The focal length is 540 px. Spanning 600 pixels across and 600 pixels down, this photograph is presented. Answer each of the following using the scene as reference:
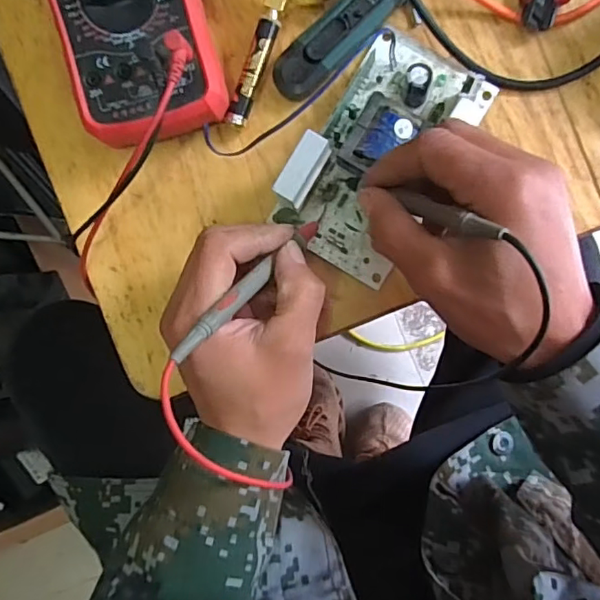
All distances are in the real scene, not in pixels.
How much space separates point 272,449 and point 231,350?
6.7 centimetres

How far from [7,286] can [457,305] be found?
1.954 feet

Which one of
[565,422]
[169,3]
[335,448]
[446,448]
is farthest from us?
[335,448]

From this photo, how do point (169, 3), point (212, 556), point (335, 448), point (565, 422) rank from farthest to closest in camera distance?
1. point (335, 448)
2. point (169, 3)
3. point (212, 556)
4. point (565, 422)

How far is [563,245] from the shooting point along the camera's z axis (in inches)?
9.46

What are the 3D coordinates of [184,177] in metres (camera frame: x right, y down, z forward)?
(-0.075, -0.080, 0.365)

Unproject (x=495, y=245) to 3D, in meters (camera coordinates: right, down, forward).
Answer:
(0.087, -0.024, 0.234)

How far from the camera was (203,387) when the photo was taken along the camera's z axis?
0.286 m

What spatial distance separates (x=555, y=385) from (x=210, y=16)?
1.021 feet

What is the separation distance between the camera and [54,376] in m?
0.510

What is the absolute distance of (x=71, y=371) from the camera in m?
0.519

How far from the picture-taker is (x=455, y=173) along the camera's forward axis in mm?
240

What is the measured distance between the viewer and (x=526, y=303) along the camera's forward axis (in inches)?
9.29

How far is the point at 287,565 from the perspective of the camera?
1.132 ft

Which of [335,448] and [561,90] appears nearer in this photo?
[561,90]

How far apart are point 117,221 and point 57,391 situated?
223mm

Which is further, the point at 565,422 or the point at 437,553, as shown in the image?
the point at 437,553

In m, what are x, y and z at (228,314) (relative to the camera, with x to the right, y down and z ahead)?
(-0.035, 0.008, 0.273)

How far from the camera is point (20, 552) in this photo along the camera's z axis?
0.947 metres

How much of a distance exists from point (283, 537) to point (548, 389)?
20.3 centimetres

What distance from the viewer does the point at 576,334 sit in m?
0.242

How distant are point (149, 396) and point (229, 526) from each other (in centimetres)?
11.2

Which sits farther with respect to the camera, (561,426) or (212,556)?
(212,556)
